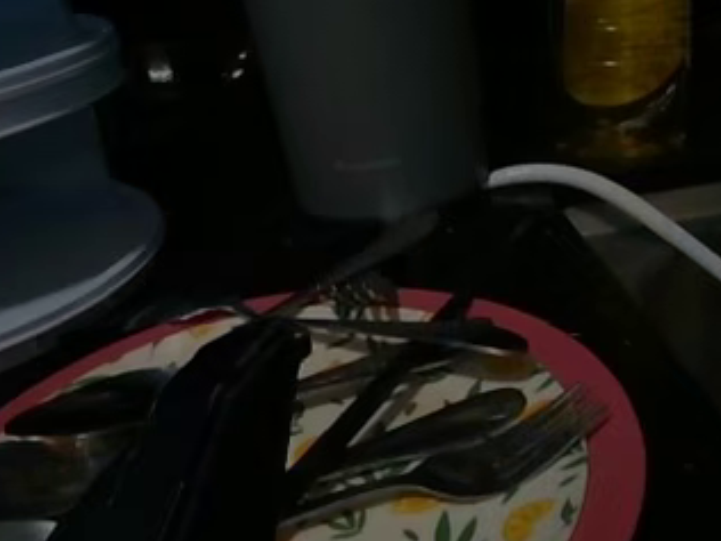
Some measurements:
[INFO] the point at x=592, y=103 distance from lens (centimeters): 54.5
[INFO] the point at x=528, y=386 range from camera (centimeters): 31.2
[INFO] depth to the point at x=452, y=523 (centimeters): 26.6
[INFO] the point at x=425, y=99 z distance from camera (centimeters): 47.1
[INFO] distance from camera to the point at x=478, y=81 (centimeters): 49.5
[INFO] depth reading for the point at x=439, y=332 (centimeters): 34.4
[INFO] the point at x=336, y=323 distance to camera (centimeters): 36.3
